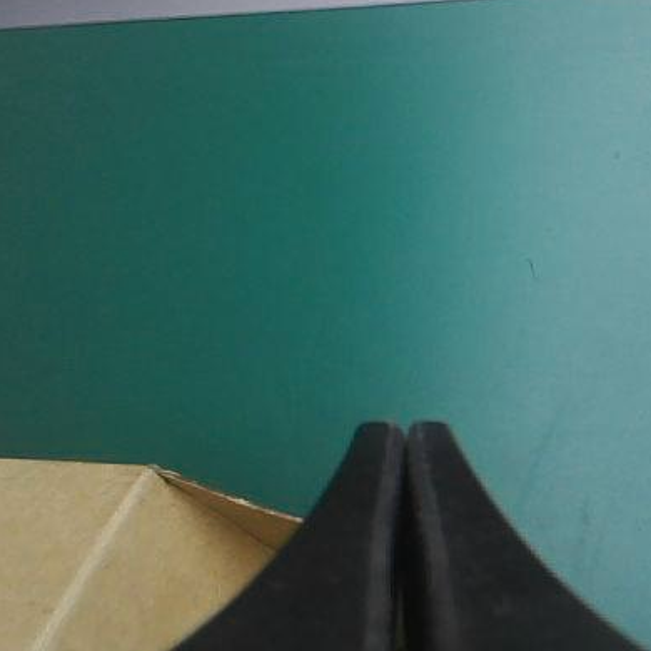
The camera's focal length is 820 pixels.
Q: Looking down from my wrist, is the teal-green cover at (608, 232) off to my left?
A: no
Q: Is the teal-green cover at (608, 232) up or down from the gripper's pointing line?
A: down
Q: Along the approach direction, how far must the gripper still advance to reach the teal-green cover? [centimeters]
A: ~35.4 centimeters
